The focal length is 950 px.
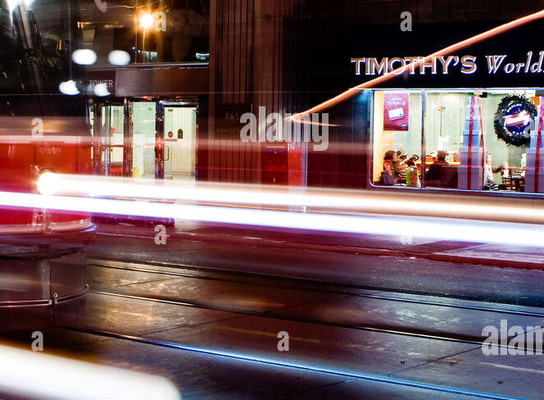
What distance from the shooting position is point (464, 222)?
18.4 metres

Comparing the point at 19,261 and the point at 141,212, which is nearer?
the point at 19,261

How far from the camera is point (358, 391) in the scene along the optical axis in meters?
6.99

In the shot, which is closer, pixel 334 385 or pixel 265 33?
pixel 334 385

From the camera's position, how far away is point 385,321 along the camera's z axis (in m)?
9.47

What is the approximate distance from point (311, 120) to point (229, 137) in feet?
6.03

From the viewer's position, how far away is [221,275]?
12.3 metres

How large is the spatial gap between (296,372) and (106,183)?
14.5 m

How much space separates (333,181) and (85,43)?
12033mm

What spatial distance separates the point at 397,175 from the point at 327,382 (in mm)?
12944

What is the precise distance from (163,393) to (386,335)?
2.73 m

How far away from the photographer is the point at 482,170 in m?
18.7

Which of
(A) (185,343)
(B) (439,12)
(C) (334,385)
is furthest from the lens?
(B) (439,12)

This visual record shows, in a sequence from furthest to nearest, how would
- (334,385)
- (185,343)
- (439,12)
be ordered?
(439,12)
(185,343)
(334,385)

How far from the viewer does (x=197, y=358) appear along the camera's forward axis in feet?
25.9

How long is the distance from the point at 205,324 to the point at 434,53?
421 inches

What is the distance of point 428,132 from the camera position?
757 inches

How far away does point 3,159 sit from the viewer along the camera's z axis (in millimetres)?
8438

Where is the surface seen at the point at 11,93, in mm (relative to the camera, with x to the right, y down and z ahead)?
(-2277, -927, 8300)

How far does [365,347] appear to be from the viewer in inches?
329

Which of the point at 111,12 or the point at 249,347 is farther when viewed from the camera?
the point at 111,12

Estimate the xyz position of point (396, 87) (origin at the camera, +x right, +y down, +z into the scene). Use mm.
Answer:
(2509, -2276, 19105)

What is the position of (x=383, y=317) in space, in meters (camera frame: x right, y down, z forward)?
(1.13, 1.19, 9.68)
